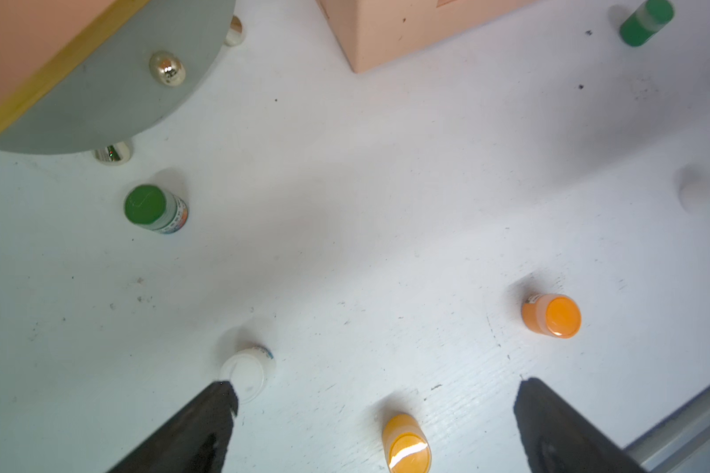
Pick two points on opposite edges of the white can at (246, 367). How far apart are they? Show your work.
Actual size: about 3.3 cm
Edge pixels: (234, 354), (264, 386)
Apparent size = sqrt((264 - 234)^2 + (386 - 354)^2) = 44 px
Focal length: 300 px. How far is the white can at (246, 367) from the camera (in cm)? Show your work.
Distance = focal length * actual size / apparent size = 300 * 3.3 / 44 = 22.5 cm
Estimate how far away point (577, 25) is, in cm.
34.8
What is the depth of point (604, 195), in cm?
30.7
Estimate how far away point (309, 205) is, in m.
0.279
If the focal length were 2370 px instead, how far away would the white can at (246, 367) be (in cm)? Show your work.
Distance = focal length * actual size / apparent size = 2370 * 3.3 / 44 = 177.8 cm
